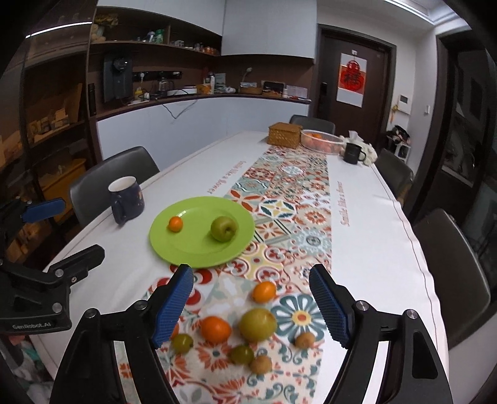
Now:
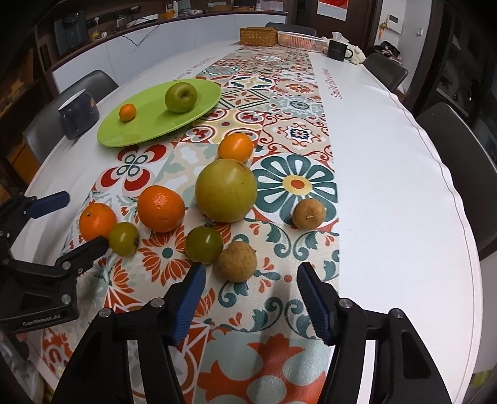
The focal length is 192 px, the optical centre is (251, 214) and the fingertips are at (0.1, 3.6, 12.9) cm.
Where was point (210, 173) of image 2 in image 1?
[252, 318]
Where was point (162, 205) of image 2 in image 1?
[220, 330]
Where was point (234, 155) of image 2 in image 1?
[263, 298]
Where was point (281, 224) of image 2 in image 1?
[287, 344]
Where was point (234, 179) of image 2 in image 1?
[265, 322]
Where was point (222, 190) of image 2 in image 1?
[258, 327]
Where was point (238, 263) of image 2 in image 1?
[263, 367]
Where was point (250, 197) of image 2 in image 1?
[272, 330]
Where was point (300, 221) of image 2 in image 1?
[299, 344]
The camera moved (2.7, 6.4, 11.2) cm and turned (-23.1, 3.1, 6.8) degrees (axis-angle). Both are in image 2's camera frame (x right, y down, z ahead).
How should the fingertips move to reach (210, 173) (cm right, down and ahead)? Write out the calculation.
Same point in image 1: (252, 318)
Lens distortion: too large to triangulate
Depth by eye ≈ 13.3 cm
Right of the camera = (x - centre x) × depth / focal length = (210 - 251) × 13.3 / 192 = -2.8 cm
Down from the camera = (y - centre y) × depth / focal length = (173 - 214) × 13.3 / 192 = -2.8 cm
Offset = (right, down, depth) - fingertips = (-2.8, -2.8, 13.3) - (0.1, 3.6, 12.9) = (-2.9, -6.4, 0.4) cm
Between the fingers? no
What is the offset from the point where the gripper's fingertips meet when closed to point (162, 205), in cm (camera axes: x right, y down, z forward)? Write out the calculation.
Same point in image 1: (220, 330)
Lens distortion: too large to triangulate
Depth by eye ≈ 13.0 cm
Right of the camera ≈ -6.5 cm
Down from the camera ≈ -0.6 cm
Offset = (right, down, depth) - fingertips = (-6.5, -0.6, 13.0) - (0.1, 3.6, 12.9) = (-6.6, -4.2, 0.1) cm
Between the fingers? no
